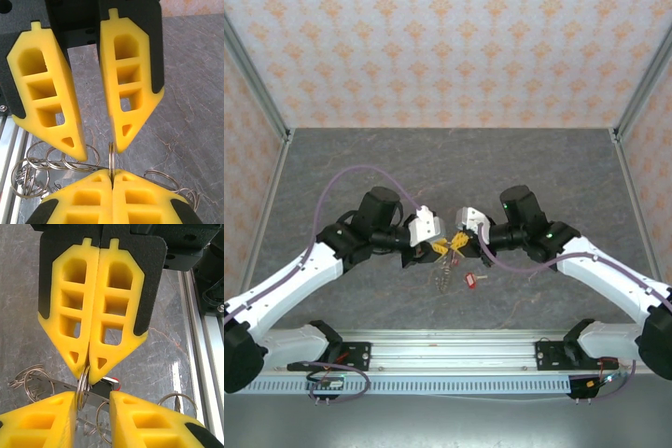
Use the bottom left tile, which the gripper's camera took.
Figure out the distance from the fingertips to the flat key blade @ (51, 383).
201 millimeters.

